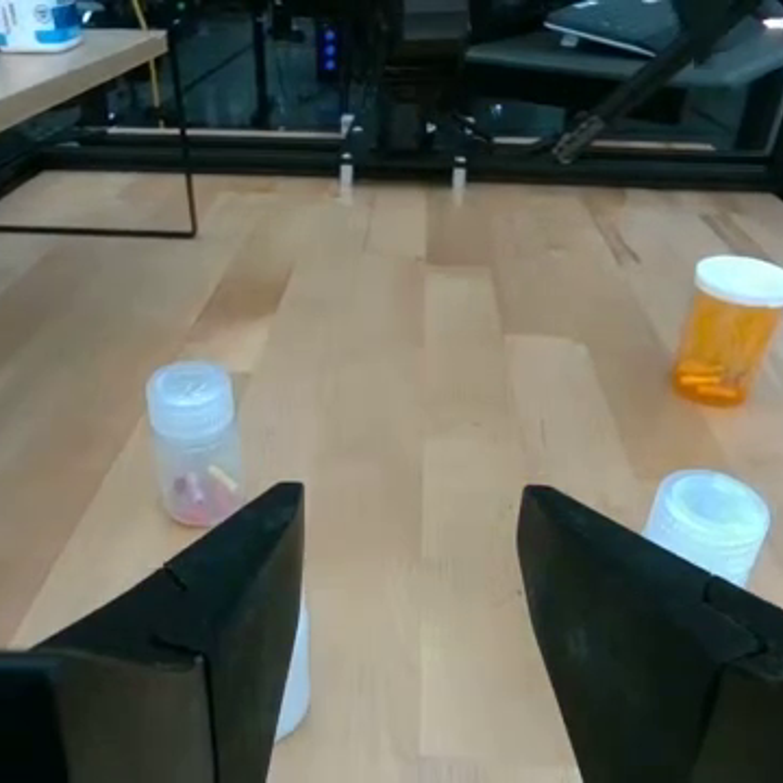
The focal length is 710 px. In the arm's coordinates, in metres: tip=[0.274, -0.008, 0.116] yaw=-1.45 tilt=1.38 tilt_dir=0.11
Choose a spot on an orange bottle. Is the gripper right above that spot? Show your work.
Orange bottle: pixel (744, 296)
Going straight down, the gripper lands: below the picture
Gap right in the picture ≈ 0.176 m
Gap up in the picture ≈ 0.224 m
Picture right, in the arm's axes = (cos(yaw), sin(yaw)) = (cos(-1.45), sin(-1.45)) = (0.121, -0.993)
Picture up, in the arm's axes = (-sin(yaw), cos(yaw)) = (0.993, 0.121)
Move = gap right × picture right + gap up × picture up = 0.176 × (0.121, -0.993) + 0.224 × (0.993, 0.121) = (0.244, -0.148) m
New position = tip + move = (0.274, -0.008) + (0.244, -0.148) = (0.518, -0.156) m
Length of the move = √(0.244² + (-0.148)²) = 0.285 m
Lined up (within 0.02 m)? 0.285 ≥ 0.02, so no
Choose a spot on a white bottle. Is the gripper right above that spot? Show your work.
White bottle: pixel (44, 31)
Going straight down, the gripper lands: below the picture
Gap right in the picture ≈ -0.181 m
Gap up in the picture ≈ 0.346 m
Picture right, in the arm's axes = (cos(yaw), sin(yaw)) = (cos(-1.45), sin(-1.45)) = (0.121, -0.993)
Picture up, in the arm's axes = (-sin(yaw), cos(yaw)) = (0.993, 0.121)
Move = gap right × picture right + gap up × picture up = -0.181 × (0.121, -0.993) + 0.346 × (0.993, 0.121) = (0.322, 0.222) m
New position = tip + move = (0.274, -0.008) + (0.322, 0.222) = (0.596, 0.214) m
Length of the move = √(0.322² + 0.222²) = 0.391 m
Lined up (within 0.02 m)? 0.391 ≥ 0.02, so no
